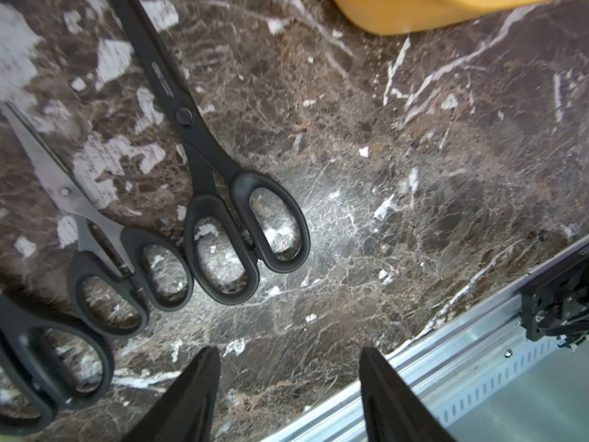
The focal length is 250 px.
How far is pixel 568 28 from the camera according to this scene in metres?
0.191

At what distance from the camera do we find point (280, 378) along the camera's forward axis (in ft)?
0.621

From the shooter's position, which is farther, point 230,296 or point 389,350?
point 389,350

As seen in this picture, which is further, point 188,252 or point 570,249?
point 570,249

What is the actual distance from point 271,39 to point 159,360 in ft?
0.614

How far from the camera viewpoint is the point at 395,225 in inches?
7.33

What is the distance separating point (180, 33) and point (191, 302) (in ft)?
0.444

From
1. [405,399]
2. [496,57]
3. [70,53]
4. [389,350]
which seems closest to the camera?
[405,399]

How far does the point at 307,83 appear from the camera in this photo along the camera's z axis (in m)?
0.139

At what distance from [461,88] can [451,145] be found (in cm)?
3.6

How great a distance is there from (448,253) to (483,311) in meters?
0.090

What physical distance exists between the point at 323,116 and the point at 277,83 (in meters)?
0.032

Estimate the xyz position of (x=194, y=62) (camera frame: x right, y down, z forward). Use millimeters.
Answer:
(-49, -73, 120)

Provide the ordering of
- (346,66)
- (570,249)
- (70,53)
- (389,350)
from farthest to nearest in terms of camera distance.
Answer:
(570,249) > (389,350) > (346,66) > (70,53)

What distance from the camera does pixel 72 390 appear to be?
0.135m

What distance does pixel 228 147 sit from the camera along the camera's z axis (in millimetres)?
135

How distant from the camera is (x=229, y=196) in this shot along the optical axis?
0.458 feet

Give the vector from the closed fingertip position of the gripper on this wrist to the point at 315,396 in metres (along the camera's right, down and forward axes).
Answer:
(0.019, 0.086, 0.111)

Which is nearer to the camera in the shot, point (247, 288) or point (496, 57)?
point (247, 288)

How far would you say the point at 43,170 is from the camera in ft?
0.365

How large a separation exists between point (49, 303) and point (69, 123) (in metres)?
0.087

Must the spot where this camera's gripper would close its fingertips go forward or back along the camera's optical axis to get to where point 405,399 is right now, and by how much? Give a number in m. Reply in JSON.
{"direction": "back", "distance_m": 0.027}

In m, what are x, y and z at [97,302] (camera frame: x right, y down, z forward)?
(-0.108, 0.042, 0.134)

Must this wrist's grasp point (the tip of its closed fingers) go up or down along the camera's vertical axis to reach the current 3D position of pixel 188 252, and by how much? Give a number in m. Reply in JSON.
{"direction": "up", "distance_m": 0.033}

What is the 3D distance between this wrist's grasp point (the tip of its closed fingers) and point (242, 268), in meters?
0.071

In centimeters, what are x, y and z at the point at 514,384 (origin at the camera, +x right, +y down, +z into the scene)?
(25.7, 17.9, 29.5)

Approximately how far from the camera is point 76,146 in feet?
0.372
